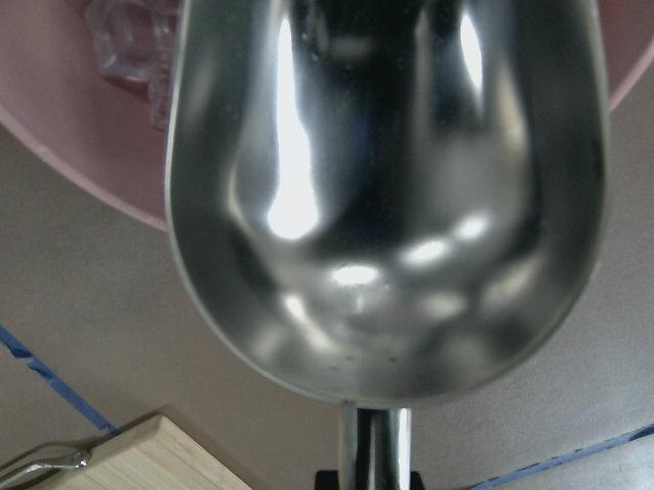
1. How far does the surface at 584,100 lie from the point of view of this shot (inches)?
4.7 inches.
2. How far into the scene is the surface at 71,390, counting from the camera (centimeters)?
30.4 centimeters.
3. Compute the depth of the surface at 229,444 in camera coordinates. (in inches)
13.2 inches.
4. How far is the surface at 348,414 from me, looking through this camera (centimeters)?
10.7 centimeters.
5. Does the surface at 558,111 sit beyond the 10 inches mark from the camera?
No.
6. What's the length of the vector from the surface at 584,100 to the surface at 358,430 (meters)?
0.098 meters.
